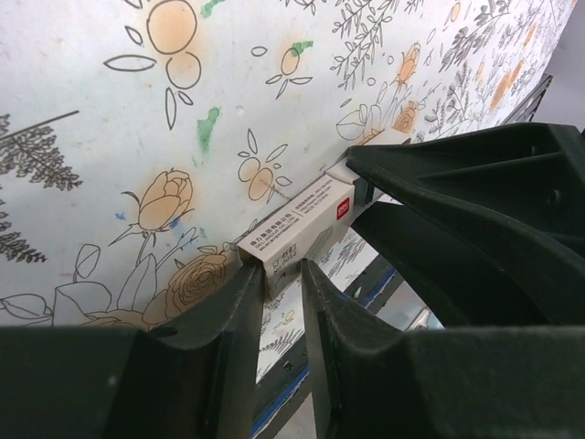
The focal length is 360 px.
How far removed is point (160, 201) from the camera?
9.9 cm

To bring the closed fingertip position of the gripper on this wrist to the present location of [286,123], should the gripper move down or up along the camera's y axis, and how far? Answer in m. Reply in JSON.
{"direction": "up", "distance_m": 0.052}

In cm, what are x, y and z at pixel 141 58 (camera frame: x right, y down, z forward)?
(-3.1, -3.6, 7.7)

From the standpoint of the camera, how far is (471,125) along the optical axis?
0.329 meters

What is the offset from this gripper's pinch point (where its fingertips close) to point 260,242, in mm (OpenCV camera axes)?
(-8, -10, -13)

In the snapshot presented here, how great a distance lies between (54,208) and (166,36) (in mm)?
46

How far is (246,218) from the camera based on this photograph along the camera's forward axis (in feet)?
0.435

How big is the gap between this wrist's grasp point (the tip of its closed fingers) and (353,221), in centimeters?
4.8

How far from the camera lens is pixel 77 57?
2.68 inches

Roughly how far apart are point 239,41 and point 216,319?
2.80 inches

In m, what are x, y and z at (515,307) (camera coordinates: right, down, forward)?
(0.088, 0.032, 0.136)

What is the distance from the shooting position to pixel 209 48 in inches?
3.49

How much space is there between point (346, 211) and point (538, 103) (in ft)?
2.012

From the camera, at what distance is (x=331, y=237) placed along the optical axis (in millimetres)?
164

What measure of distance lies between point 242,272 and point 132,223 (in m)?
0.041

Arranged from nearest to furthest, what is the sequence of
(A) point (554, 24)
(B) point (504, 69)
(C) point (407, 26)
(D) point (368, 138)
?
(C) point (407, 26) → (D) point (368, 138) → (B) point (504, 69) → (A) point (554, 24)

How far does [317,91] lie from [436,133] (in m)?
0.163

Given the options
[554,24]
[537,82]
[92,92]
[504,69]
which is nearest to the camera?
[92,92]

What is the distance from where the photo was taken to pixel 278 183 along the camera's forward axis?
13.8 centimetres

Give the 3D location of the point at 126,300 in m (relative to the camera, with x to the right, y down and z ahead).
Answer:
(-0.047, 0.023, 0.106)

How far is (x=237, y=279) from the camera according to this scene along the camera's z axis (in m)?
0.114

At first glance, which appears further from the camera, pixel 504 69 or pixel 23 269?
pixel 504 69

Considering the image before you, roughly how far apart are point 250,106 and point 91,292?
69mm

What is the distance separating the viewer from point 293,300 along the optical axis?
0.658 ft

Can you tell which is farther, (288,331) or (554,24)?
(554,24)

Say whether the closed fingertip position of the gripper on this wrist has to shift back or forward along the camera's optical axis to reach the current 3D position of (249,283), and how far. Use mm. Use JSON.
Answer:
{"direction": "back", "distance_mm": 38}
